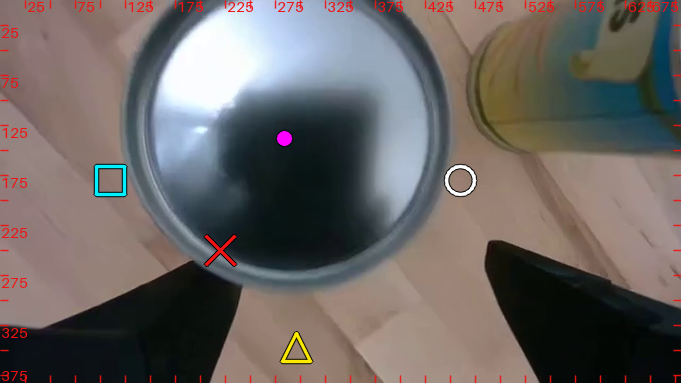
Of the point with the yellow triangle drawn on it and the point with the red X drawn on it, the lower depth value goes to the point with the red X drawn on it.
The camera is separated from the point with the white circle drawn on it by 17.8 cm.
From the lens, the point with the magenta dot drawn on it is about 7.0 cm away.
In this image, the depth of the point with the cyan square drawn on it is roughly 16.2 cm.
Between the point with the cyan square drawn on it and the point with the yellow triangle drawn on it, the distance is 12.4 cm.
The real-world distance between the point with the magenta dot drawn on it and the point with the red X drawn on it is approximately 2.6 cm.
